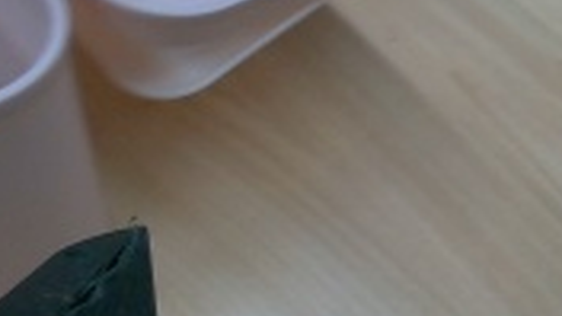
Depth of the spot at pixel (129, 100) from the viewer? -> 13.1 inches
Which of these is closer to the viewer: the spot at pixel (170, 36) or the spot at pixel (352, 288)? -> the spot at pixel (170, 36)
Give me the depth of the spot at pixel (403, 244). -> 11.9 inches
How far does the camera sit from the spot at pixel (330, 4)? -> 14.7 inches
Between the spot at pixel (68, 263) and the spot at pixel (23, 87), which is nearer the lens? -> the spot at pixel (68, 263)
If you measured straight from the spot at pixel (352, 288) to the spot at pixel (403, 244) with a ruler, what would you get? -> 1.3 inches
